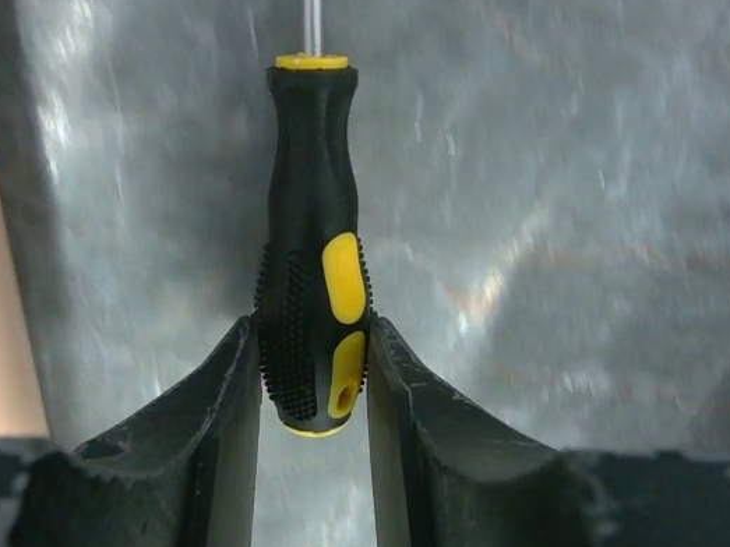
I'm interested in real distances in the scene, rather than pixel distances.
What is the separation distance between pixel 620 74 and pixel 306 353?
3.92 inches

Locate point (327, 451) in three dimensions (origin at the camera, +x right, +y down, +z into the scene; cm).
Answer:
(-1.2, 5.4, 18.4)

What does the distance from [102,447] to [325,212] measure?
0.212 ft

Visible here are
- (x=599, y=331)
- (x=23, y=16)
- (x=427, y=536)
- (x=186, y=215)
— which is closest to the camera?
(x=427, y=536)

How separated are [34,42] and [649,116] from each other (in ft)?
0.466

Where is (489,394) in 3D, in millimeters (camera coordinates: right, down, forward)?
(38, 37, 190)

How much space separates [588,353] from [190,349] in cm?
12.0

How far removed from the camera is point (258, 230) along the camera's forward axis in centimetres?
14.2

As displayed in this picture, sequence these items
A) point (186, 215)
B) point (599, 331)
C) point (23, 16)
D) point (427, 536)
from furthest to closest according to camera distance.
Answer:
point (599, 331)
point (186, 215)
point (23, 16)
point (427, 536)

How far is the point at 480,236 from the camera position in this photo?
0.160m

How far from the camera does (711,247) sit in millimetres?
184

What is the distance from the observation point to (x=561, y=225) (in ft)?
0.540

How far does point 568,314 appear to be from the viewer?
182 millimetres

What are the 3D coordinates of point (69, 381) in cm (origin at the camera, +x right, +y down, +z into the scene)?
(-7.5, 2.7, 14.8)

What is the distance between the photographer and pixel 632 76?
0.148 meters

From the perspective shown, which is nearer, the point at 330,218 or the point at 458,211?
the point at 330,218

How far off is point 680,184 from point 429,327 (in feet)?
0.257

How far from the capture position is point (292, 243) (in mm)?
122

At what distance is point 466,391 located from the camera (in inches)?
7.35

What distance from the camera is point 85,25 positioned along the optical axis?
0.362 feet

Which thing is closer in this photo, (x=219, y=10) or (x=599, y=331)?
(x=219, y=10)

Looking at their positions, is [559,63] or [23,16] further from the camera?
[559,63]

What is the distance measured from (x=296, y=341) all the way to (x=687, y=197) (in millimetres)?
118
